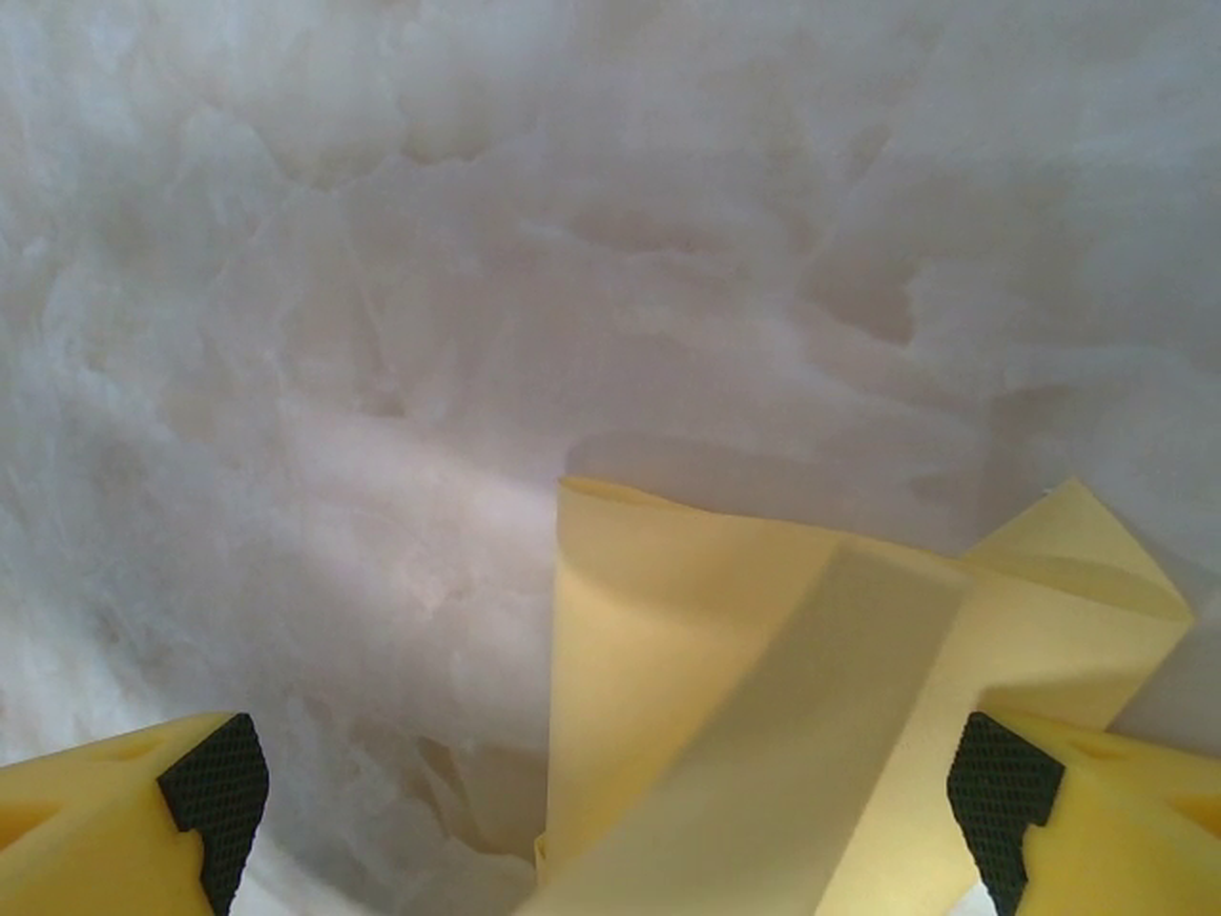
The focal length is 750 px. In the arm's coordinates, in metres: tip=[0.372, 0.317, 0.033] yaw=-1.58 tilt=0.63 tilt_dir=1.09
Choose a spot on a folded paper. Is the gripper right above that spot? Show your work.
Folded paper: pixel (764, 649)
Where the gripper would land: (683, 691)
Offset right in the picture ≈ 0.012 m
Offset up in the picture ≈ 0.009 m
Picture right, in the arm's axes = (cos(yaw), sin(yaw)) = (cos(-1.58), sin(-1.58)) = (-0.009, -1.000)
Picture up, in the arm's axes = (-sin(yaw), cos(yaw)) = (1.000, -0.009)
Move = offset right · picture right + offset up · picture up = 0.012 · (-0.009, -1.000) + 0.009 · (1.000, -0.009) = (0.009, -0.012) m
Target = tip + move = (0.372, 0.317) + (0.009, -0.012) = (0.381, 0.305) m
Distance to move = √(0.009² + (-0.012)²) = 0.015 m
Lined up (within 0.02 m)? 0.015 < 0.02, so yes
